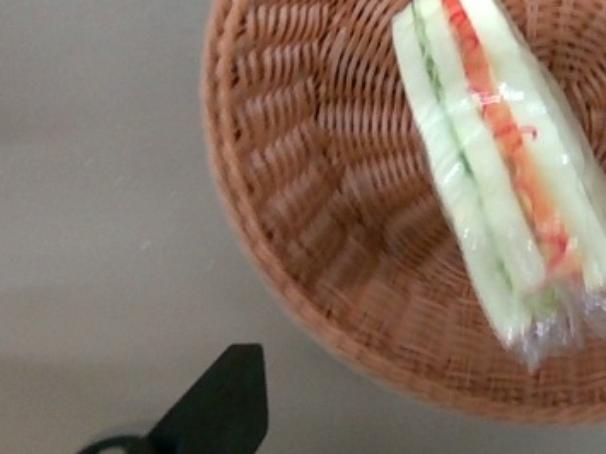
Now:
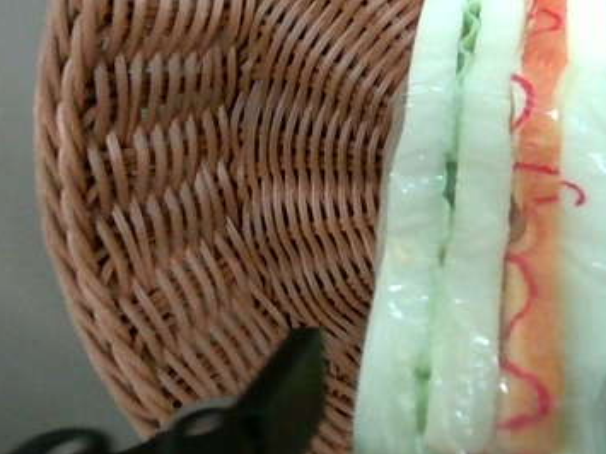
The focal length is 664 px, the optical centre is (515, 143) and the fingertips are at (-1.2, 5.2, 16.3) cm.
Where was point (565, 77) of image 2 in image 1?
[493, 72]
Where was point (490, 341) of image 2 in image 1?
[524, 232]
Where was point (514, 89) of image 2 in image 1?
[472, 95]
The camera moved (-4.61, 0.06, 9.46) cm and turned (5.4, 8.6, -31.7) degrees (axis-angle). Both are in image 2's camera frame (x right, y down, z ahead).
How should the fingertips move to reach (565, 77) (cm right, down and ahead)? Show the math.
Same point in image 1: (493, 72)
Lens distortion: small
With the camera's turn undone = (493, 72) rotated by (-5.4, -8.6, 31.7) degrees = (422, 103)
Disparity in x = 422 - 565 = -143 px
Pixels from centre = 422 - 515 = -93 px
Depth = (focal length * move right - pixels from centre * move ahead) / disparity = (664 * (-4.61) - (-93) * 9.46) / (-143) = (-3061.04 - (-879.78)) / (-143) = -2181.26 / (-143) = 15.3 cm
Right of the camera = (x - centre x) * depth / focal length = (565 - 515) * 15.3 / 664 = 1.2 cm
Down from the camera = (y - centre y) * depth / focal length = (77 - 143) * 15.3 / 664 = -1.5 cm
From the fingertips = (right, down, depth) - fingertips = (1.2, -1.5, 15.3) - (-1.2, 5.2, 16.3) = (2.4, -6.7, -1.0) cm
Between the fingers? no
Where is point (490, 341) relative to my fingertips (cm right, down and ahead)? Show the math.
Same point in image 1: (524, 232)
Lens distortion: small
With the camera's turn undone = (524, 232) rotated by (-5.4, -8.6, 31.7) degrees = (361, 259)
Disparity in x = 361 - 490 = -129 px
Pixels from centre = 361 - 515 = -154 px
Depth = (focal length * move right - pixels from centre * move ahead) / disparity = (664 * (-4.61) - (-154) * 9.46) / (-129) = (-3061.04 - (-1456.84)) / (-129) = -1604.2 / (-129) = 12.4 cm
Right of the camera = (x - centre x) * depth / focal length = (490 - 515) * 12.4 / 664 = -0.5 cm
Down from the camera = (y - centre y) * depth / focal length = (341 - 143) * 12.4 / 664 = 3.7 cm
From the fingertips = (right, down, depth) - fingertips = (-0.5, 3.7, 12.4) - (-1.2, 5.2, 16.3) = (0.7, -1.5, -3.9) cm
Between the fingers? no
